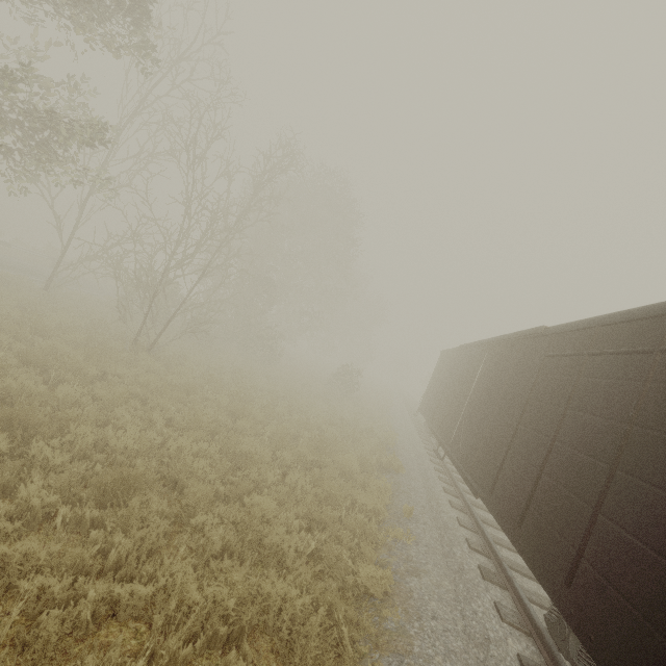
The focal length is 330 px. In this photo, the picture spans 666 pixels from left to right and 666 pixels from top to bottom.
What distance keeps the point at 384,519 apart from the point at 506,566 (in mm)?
2443

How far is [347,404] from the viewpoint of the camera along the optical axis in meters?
19.4

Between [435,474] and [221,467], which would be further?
[435,474]

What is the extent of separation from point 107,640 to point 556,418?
622 centimetres

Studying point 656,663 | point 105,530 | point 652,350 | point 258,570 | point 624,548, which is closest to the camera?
point 656,663

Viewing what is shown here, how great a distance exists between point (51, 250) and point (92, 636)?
34664 mm

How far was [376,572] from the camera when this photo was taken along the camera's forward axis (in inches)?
202

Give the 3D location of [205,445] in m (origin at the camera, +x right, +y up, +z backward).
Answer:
(-2.68, -2.37, -6.99)

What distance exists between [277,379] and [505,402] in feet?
43.8

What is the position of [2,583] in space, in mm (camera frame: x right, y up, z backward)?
(-3083, -2335, -3107)

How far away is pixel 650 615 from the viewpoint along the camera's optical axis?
271 centimetres

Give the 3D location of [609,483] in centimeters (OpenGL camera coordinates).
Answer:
(301, -164, -363)

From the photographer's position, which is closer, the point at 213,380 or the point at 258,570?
the point at 258,570

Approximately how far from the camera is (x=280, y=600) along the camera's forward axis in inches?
158

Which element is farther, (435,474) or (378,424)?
(378,424)

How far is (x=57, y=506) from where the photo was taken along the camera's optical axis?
430 centimetres

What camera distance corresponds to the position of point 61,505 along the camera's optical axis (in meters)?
4.30

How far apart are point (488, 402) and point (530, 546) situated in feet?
13.5

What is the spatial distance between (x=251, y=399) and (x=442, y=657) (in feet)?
32.3

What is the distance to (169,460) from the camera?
6.19 m

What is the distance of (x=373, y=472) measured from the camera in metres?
10.6

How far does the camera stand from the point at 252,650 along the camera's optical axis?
3783 mm

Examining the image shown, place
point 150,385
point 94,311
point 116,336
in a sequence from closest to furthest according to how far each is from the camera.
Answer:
point 150,385 → point 116,336 → point 94,311
